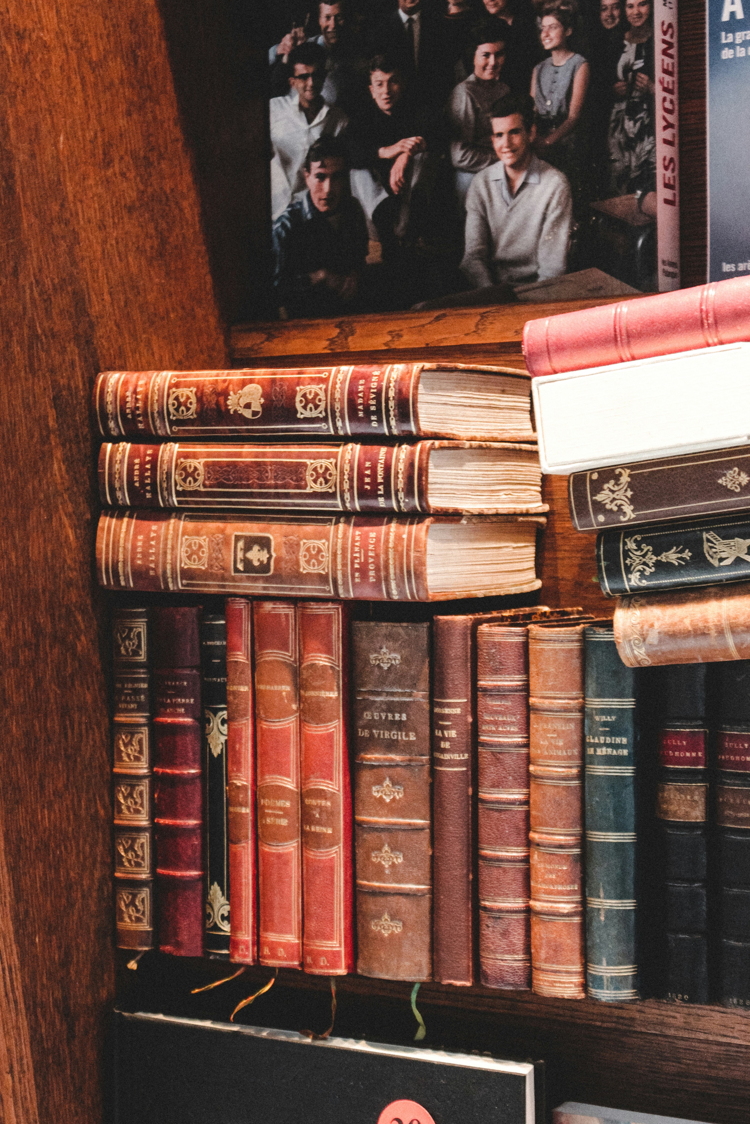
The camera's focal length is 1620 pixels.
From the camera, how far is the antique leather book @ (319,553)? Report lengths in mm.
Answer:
803
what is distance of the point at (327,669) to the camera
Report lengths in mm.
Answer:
817
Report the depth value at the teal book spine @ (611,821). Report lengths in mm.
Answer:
777
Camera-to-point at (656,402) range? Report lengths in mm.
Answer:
726
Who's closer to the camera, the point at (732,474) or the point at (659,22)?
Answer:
point at (732,474)
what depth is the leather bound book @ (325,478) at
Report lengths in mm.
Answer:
804
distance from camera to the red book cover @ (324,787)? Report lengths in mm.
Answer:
821
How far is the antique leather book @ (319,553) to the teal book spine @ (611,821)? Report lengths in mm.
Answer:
192
